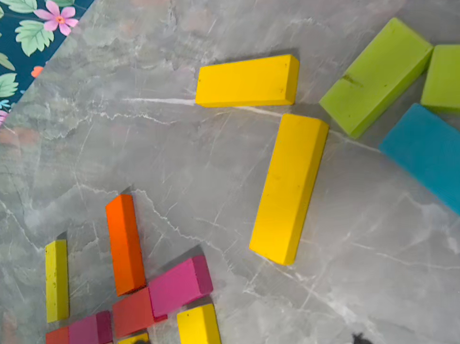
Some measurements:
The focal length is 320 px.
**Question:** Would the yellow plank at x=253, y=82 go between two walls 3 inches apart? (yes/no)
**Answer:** Yes

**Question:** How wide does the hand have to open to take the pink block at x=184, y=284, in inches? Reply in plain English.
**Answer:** That'd be about 1.1 inches.

